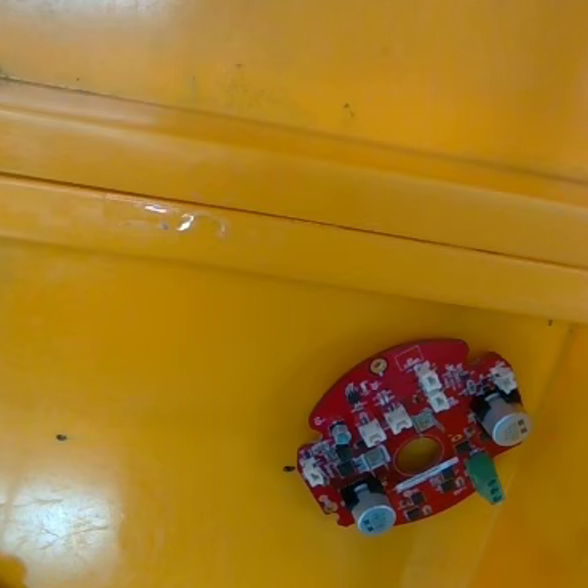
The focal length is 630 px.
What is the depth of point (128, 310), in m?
0.234
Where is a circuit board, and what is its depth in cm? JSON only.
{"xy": [421, 430], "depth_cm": 24.9}
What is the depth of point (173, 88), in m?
0.204
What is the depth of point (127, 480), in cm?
26.4
